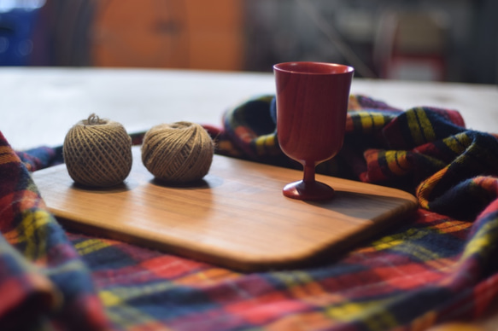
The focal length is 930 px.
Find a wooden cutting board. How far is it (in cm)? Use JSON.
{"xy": [227, 212], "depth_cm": 91.0}
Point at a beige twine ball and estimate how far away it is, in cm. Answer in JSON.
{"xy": [178, 152], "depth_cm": 97.6}
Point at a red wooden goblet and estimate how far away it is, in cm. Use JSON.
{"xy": [311, 119], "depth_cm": 92.0}
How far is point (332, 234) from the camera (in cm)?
85.2
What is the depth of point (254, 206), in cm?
92.6
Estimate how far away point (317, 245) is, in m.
0.83
